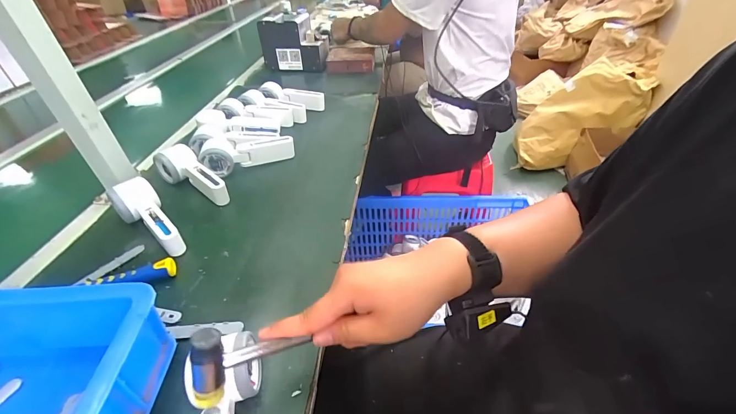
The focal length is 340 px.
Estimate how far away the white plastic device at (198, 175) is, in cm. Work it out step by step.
Opposite edges: (163, 149), (222, 206)
Actual size ≈ 14.0 cm
Size in pixels = sqrt((222 - 163)^2 + (206 - 149)^2) = 82 px
Depth = focal length * actual size / size in pixels = 340 * 14.0 / 82 = 58.0 cm
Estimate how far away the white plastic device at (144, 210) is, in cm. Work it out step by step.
Opposite edges: (130, 178), (176, 257)
Actual size ≈ 13.3 cm
Size in pixels = sqrt((176 - 130)^2 + (257 - 178)^2) = 91 px
Depth = focal length * actual size / size in pixels = 340 * 13.3 / 91 = 49.7 cm
